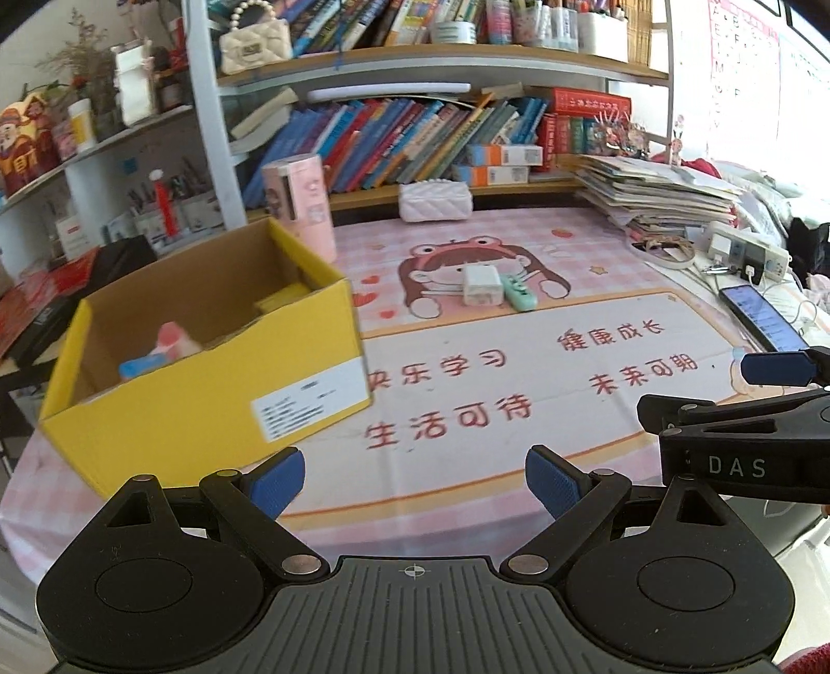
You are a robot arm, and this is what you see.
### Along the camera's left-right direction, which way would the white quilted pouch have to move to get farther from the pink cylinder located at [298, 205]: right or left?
right

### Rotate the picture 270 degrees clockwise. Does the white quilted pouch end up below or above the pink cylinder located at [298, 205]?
above

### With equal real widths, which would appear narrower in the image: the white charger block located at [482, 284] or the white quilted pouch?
the white quilted pouch

